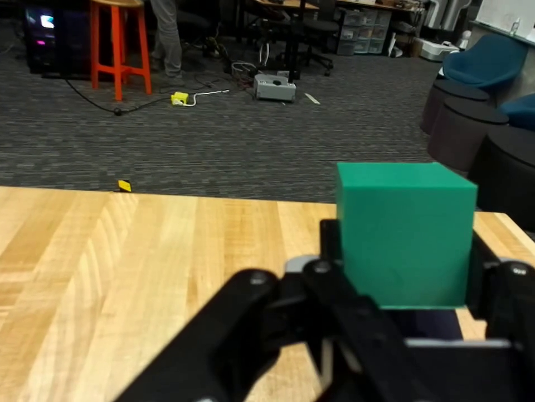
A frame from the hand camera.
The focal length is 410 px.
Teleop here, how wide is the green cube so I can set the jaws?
45 mm.

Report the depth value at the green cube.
136 mm.

